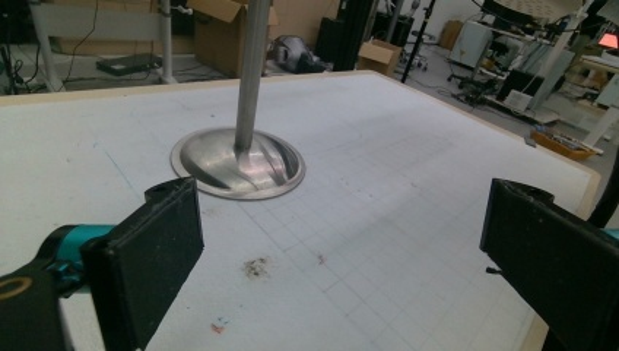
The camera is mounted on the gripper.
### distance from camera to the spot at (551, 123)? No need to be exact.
The distance between the lens and the spot at (551, 123) is 129 in.

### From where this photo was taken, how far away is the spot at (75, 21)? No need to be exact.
Relative to the camera, the spot at (75, 21) sits at a depth of 60 in.

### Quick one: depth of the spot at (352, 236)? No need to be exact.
The z-distance from the camera to the spot at (352, 236) is 12 in.

